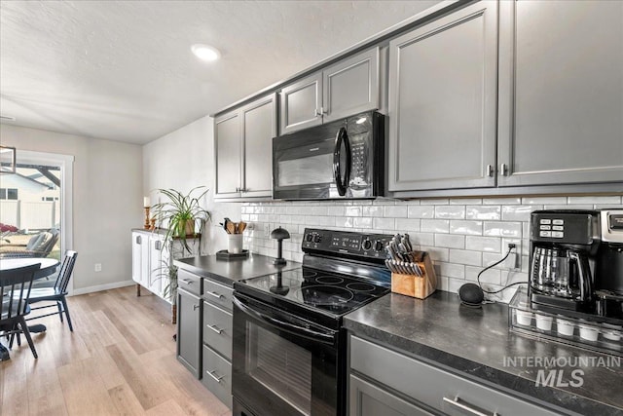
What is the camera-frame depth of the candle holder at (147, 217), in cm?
421.1
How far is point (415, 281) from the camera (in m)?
1.456
